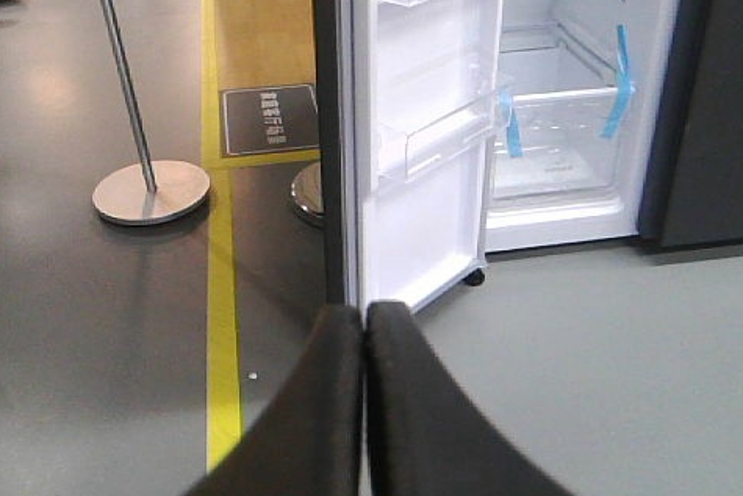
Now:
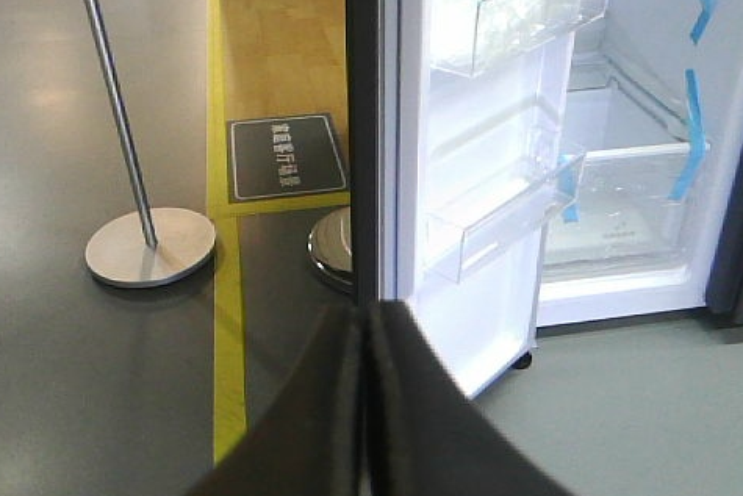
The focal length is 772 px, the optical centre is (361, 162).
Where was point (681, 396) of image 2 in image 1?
[610, 304]
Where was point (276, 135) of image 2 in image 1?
[264, 101]
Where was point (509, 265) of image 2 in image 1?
[458, 186]
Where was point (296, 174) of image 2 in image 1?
[282, 134]
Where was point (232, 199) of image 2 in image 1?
[224, 154]
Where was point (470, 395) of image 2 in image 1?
[426, 299]
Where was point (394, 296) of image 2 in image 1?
[355, 198]
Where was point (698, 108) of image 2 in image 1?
[626, 58]
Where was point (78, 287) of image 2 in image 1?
[87, 224]
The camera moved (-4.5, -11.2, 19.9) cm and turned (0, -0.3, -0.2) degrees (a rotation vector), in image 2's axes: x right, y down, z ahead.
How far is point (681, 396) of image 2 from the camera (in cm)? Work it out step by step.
In image 1: (610, 304)
Lens distortion: small
With the camera's turn undone = (610, 304) rotated by (0, 0.3, 0.2) degrees = (614, 305)
Disparity in y = 305 - 396 = -91 px
Pixels from centre = 305 - 162 = 143 px
Depth = (focal length * move down - pixels from centre * move ahead) / disparity = (772 * (-11.2) - 143 * 19.9) / (-91) = (-8646.4 - 2845.7) / (-91) = -11492.1 / (-91) = 126.3 cm
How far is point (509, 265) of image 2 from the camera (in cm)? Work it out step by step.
In image 1: (458, 186)
Lens distortion: small
With the camera's turn undone = (458, 186) rotated by (0, 0.3, 0.2) degrees = (462, 186)
Disparity in y = 186 - 265 = -79 px
Pixels from centre = 186 - 162 = 24 px
Depth = (focal length * move down - pixels from centre * move ahead) / disparity = (772 * (-11.2) - 24 * 19.9) / (-79) = (-8646.4 - 477.6) / (-79) = -9124 / (-79) = 115.5 cm
